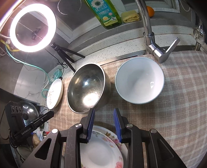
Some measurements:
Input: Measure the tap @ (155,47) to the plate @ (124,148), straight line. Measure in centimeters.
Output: Approx. 27.9 centimeters
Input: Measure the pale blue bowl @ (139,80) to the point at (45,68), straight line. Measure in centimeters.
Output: Approx. 71.4 centimeters
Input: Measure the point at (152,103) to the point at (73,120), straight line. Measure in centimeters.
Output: Approx. 28.0 centimeters
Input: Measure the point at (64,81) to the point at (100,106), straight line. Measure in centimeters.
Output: Approx. 30.7 centimeters
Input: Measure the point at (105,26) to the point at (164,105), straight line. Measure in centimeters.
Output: Approx. 37.0 centimeters
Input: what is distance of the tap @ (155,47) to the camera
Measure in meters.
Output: Approx. 0.171 meters
